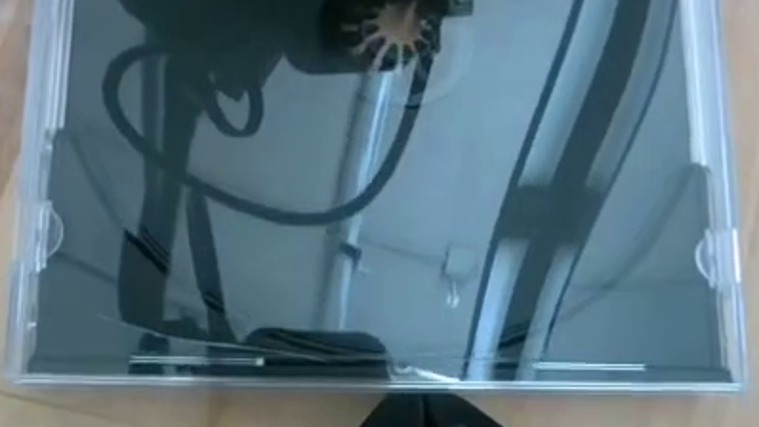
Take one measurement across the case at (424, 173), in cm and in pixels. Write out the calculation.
Physical span ≈ 14.5 cm
Opposite edges: (21, 173), (733, 173)
Span in the image = 733 - 21 = 712 px
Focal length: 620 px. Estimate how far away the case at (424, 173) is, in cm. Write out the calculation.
Depth = focal length × physical span / span in the image = 620 × 14.5 / 712 = 12.6 cm
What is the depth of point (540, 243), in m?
0.124
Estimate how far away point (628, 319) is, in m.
0.123
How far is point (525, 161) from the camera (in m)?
0.126
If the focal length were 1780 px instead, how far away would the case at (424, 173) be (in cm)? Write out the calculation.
Depth = focal length × physical span / span in the image = 1780 × 14.5 / 712 = 36.2 cm
